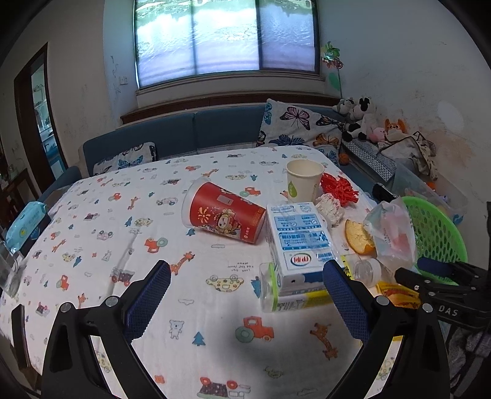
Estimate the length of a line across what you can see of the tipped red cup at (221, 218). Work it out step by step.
Physical size ≈ 6.8 cm
Edge pixels: (217, 234), (229, 191)
Size in the image = √((229 - 217)² + (234 - 191)²) = 45 px
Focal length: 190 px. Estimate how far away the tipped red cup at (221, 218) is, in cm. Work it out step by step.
Depth = focal length · physical size / size in the image = 190 · 6.8 / 45 = 28.7 cm
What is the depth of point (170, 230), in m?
0.329
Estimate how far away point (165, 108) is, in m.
1.356
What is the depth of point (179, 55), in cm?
142.4
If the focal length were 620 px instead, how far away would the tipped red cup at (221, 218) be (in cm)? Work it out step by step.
Depth = focal length · physical size / size in the image = 620 · 6.8 / 45 = 93.7 cm
